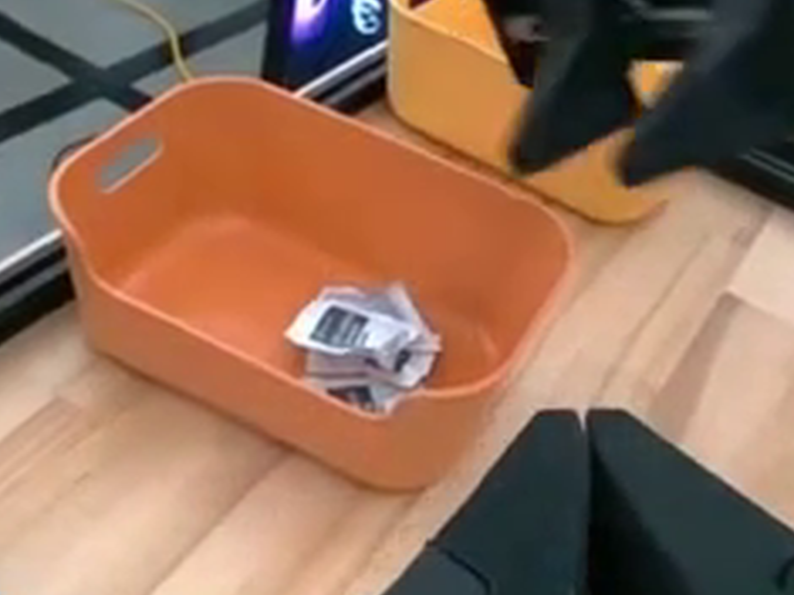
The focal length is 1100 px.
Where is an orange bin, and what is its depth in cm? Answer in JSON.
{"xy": [244, 201], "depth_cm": 55.3}
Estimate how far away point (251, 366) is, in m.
0.430
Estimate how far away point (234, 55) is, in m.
2.319
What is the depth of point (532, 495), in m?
0.083
